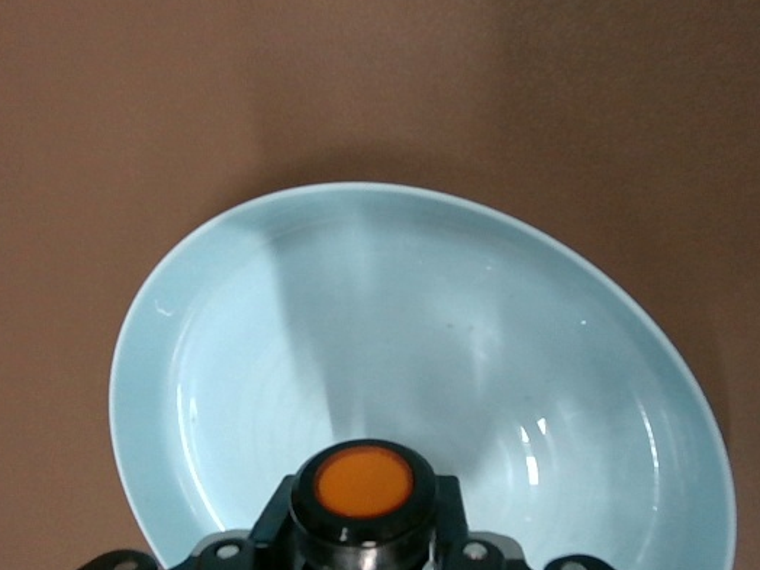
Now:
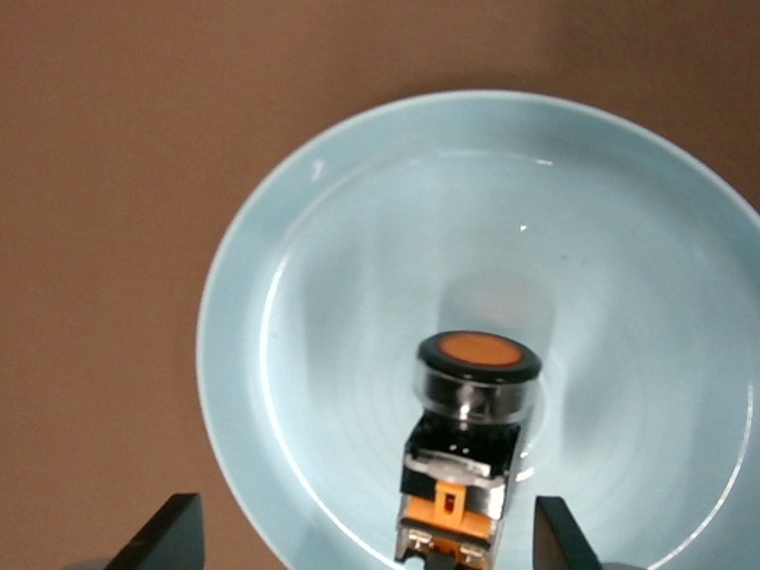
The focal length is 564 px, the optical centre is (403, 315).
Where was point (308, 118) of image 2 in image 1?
[185, 210]
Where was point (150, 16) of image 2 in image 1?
[17, 127]
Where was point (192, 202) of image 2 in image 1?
[95, 301]
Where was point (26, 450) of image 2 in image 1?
out of view
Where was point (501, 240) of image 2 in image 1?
[385, 314]
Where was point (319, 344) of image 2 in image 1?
[238, 427]
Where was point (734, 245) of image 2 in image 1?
[605, 303]
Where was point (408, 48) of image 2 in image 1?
[265, 133]
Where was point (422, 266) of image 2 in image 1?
[317, 345]
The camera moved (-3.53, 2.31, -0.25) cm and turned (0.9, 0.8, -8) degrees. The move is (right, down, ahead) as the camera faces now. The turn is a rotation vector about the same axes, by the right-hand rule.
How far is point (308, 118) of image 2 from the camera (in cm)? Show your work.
In image 1: (185, 210)
Lens distortion: small
With the camera's turn undone = (185, 210) rotated by (-0.9, -0.8, 8) degrees = (193, 189)
Parallax in x = 193 - 308 = -115 px
Pixels from centre = 193 - 403 = -210 px
Depth = (focal length · move right - pixels from centre · move ahead) / parallax = (564 · (-3.53) - (-210) · (-0.25)) / (-115) = (-1990.92 - 52.5) / (-115) = -2043.42 / (-115) = 17.8 cm
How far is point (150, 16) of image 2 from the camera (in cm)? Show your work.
In image 1: (17, 127)
Lens distortion: small
With the camera's turn undone = (17, 127) rotated by (-0.9, -0.8, 8) degrees = (37, 83)
Parallax in x = 37 - 150 = -113 px
Pixels from centre = 37 - 403 = -366 px
Depth = (focal length · move right - pixels from centre · move ahead) / parallax = (564 · (-3.53) - (-366) · (-0.25)) / (-113) = (-1990.92 - 91.5) / (-113) = -2082.42 / (-113) = 18.4 cm
